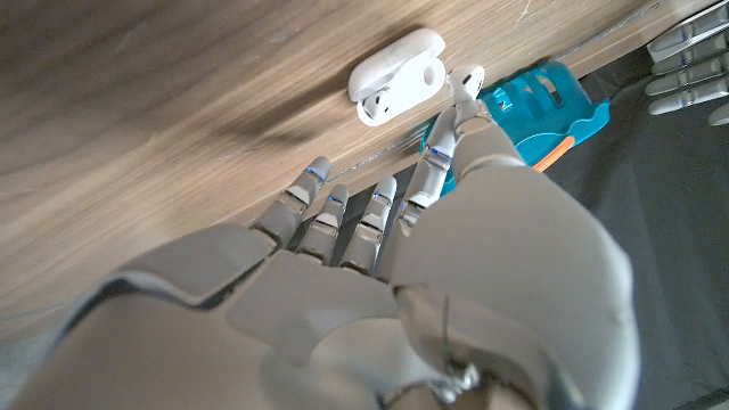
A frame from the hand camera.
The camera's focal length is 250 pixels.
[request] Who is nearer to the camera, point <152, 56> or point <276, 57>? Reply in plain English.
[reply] Between point <152, 56> and point <276, 57>, the one more in the foreground is point <152, 56>.
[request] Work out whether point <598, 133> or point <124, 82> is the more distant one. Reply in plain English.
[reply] Of point <598, 133> and point <124, 82>, the one with the larger depth is point <598, 133>.
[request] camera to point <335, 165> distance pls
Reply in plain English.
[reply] From the viewpoint of this photo, point <335, 165> is 0.323 meters away.
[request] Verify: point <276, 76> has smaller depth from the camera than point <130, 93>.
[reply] nope
